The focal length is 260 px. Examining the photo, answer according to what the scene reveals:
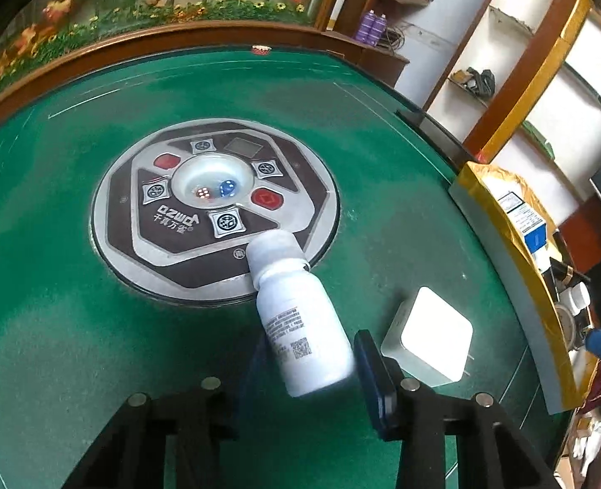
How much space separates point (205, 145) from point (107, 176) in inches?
3.30

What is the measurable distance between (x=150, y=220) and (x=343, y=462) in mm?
173

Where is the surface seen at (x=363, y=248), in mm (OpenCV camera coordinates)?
(42, 3, 170)

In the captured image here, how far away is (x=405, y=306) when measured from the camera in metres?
0.14

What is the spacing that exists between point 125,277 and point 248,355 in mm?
80

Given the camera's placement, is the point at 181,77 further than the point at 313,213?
Yes

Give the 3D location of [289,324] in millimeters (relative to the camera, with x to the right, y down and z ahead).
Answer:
(-5, 32, 100)

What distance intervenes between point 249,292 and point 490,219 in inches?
8.63

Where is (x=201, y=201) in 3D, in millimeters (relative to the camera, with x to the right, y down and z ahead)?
(-64, -29, 159)

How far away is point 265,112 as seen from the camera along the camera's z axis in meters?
0.24

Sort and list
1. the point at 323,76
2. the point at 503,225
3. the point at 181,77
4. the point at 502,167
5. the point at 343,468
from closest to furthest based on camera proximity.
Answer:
the point at 343,468
the point at 503,225
the point at 181,77
the point at 323,76
the point at 502,167

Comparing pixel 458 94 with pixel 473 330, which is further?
pixel 458 94

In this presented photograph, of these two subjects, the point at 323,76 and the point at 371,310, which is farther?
the point at 323,76

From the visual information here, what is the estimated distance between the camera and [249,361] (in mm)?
112

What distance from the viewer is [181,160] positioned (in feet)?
0.57

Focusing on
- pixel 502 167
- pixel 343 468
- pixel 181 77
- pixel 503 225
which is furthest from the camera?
pixel 502 167

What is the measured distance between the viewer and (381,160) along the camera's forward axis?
243mm

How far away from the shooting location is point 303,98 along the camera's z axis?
0.942 feet

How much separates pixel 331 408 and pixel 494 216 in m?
0.21

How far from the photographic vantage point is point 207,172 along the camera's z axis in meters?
0.17

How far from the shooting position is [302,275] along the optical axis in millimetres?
111

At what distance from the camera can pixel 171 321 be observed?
113 mm

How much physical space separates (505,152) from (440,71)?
1.809 ft
